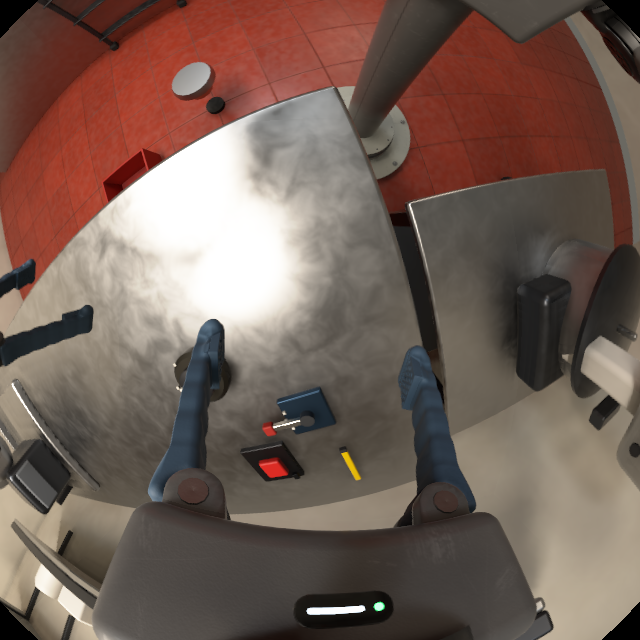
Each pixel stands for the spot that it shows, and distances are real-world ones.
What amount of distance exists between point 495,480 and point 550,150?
2.020m

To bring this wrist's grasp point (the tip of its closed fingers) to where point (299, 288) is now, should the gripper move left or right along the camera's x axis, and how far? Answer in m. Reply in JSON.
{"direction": "left", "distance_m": 0.029}

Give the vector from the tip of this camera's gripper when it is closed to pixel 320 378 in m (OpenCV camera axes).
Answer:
(0.004, 0.084, 0.284)

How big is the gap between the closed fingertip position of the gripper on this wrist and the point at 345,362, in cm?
28.2

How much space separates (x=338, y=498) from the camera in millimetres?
620

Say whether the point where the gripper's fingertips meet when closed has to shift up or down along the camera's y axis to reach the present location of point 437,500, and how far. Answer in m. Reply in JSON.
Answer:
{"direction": "down", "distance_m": 0.034}

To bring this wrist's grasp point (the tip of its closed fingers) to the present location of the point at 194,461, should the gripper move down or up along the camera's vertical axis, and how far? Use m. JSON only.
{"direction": "down", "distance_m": 0.023}

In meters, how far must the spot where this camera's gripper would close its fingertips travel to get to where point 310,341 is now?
0.257

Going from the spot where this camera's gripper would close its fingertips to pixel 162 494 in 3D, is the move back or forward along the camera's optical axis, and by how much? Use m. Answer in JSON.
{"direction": "back", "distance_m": 0.122}

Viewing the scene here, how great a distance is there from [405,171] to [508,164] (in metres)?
0.730

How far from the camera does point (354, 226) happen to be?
366mm

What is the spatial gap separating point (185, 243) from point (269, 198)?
155mm

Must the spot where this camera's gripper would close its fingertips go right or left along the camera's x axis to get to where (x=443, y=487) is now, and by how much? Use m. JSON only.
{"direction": "right", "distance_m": 0.044}

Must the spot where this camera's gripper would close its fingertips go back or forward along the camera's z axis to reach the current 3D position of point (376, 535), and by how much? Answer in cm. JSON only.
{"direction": "back", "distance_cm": 13.2}

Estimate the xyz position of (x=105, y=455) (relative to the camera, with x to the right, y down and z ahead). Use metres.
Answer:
(-0.742, 0.469, 0.579)

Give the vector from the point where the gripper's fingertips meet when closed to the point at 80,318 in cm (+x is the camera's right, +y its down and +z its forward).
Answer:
(-24.9, -2.5, 1.2)

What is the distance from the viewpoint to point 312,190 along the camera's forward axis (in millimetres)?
345

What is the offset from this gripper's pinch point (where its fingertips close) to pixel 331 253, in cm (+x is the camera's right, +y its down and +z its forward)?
(2.1, -12.4, 20.5)

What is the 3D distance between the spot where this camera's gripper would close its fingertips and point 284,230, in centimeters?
25.1

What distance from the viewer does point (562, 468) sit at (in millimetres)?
473
